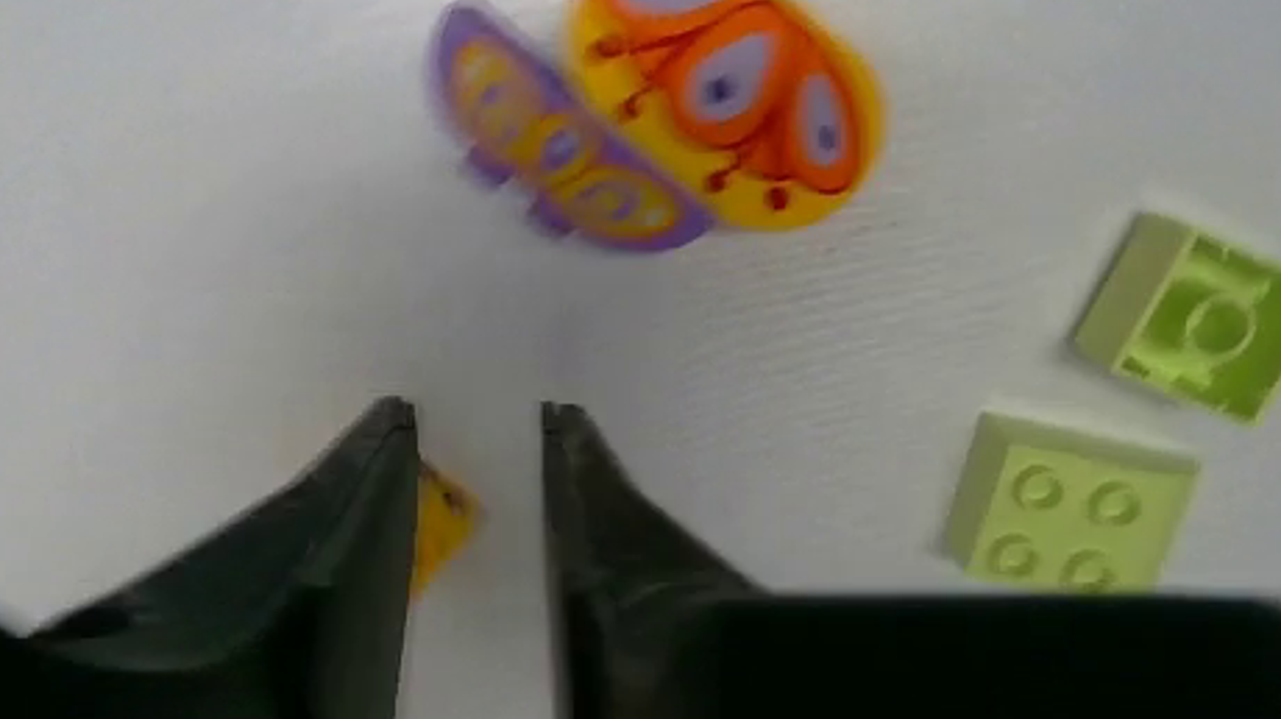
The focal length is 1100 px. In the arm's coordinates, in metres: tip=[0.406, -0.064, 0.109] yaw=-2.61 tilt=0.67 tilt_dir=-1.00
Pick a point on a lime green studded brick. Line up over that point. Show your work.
Lime green studded brick: pixel (1193, 319)
Going straight down, the gripper lands at: (513, 286)
Gap right in the picture ≈ 0.136 m
Gap up in the picture ≈ -0.001 m
Picture right, in the arm's axes = (cos(yaw), sin(yaw)) = (cos(-2.61), sin(-2.61)) = (-0.862, -0.507)
Picture up, in the arm's axes = (-sin(yaw), cos(yaw)) = (0.507, -0.862)
Move = gap right * picture right + gap up * picture up = 0.136 * (-0.862, -0.507) + (-0.001) * (0.507, -0.862) = (-0.118, -0.068) m
Target = tip + move = (0.406, -0.064) + (-0.118, -0.068) = (0.288, -0.132) m
Length of the move = sqrt((-0.118)^2 + (-0.068)^2) = 0.136 m
Lined up to begin with (within 0.02 m)? 0.136 >= 0.02, so no
